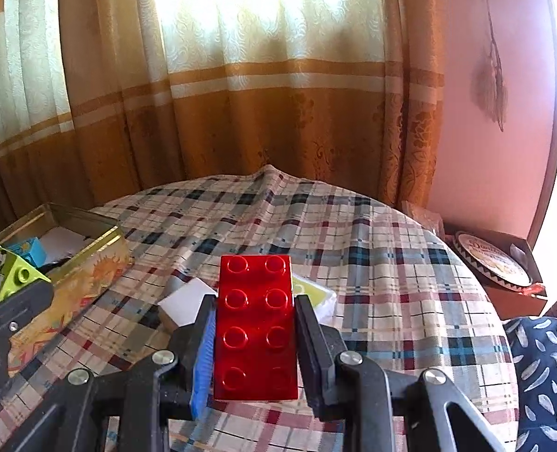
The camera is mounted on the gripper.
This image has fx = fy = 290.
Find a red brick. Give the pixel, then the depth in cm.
(256, 328), 10 centimetres
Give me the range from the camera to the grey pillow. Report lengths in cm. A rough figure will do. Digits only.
No grey pillow in this image
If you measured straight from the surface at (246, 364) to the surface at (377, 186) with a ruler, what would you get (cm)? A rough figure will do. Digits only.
59
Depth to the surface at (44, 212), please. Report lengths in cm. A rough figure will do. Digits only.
31
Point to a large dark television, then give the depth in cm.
Can't see any large dark television
